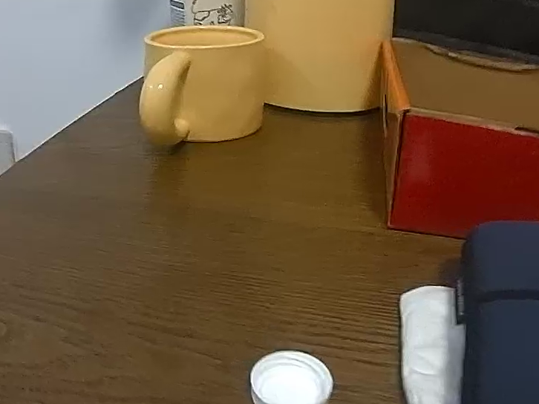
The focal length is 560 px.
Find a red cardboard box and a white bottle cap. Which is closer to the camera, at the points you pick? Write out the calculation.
Red cardboard box: pixel (487, 139), depth ≈ 26.0 cm
White bottle cap: pixel (289, 384), depth ≈ 19.8 cm
Compare the depths: 19.8 < 26.0
Closer to the camera: white bottle cap
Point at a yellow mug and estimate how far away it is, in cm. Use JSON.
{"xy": [203, 75], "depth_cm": 38.2}
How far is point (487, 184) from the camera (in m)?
0.275
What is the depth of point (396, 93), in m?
0.291
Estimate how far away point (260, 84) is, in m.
0.413
